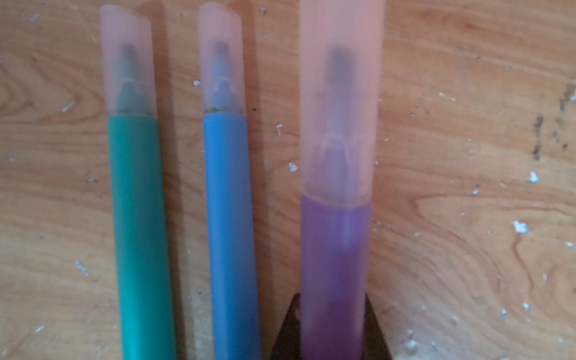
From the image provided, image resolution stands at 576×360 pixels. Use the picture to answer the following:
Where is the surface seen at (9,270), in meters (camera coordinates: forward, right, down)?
(0.119, -0.103, 0.031)

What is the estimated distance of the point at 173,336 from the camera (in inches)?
4.14

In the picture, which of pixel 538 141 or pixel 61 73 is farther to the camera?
pixel 61 73

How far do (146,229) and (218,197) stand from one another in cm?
2.8

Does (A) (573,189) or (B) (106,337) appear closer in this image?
(A) (573,189)

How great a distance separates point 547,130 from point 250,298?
4.92 inches

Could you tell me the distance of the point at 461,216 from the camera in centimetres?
9.4

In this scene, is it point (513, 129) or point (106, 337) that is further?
point (106, 337)

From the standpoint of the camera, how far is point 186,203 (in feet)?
0.356

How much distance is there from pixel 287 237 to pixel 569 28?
0.442 feet

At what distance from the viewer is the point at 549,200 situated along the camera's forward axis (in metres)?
0.089

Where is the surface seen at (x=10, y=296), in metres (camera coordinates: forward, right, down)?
(0.119, -0.102, 0.040)

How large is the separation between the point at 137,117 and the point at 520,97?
0.143 meters

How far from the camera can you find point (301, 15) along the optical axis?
9.9 cm

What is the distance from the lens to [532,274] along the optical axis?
0.091 metres

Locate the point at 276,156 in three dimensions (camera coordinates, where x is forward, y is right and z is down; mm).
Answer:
(103, -4, -9)

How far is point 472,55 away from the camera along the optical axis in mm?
91

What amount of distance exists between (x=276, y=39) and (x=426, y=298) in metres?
0.109

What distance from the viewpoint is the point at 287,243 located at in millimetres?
104

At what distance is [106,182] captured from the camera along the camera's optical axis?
0.370 ft

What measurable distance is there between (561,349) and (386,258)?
7.2 cm
